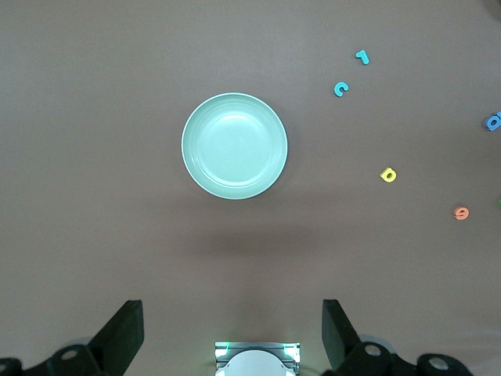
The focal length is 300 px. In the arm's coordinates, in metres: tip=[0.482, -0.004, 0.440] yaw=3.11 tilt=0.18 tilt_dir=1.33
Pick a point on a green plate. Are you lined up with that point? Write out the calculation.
Green plate: at (233, 142)
Spot straight below the gripper: (255, 164)
Offset right in the image ~ -0.041 m
Offset up in the image ~ 0.041 m
Image right, in the arm's axes = (cos(yaw), sin(yaw)) = (cos(3.11), sin(3.11)) = (-1.000, 0.032)
Image up, in the arm's axes = (-sin(yaw), cos(yaw)) = (-0.032, -1.000)
Move = offset right * image right + offset up * image up = -0.041 * (-1.000, 0.032) + 0.041 * (-0.032, -1.000) = (0.040, -0.042) m
Goal = tip + move = (0.482, -0.004) + (0.040, -0.042) = (0.522, -0.046) m
Length of the move = sqrt(0.040**2 + (-0.042)**2) = 0.058 m
Lined up (within 0.02 m)? 0.058 >= 0.02, so no
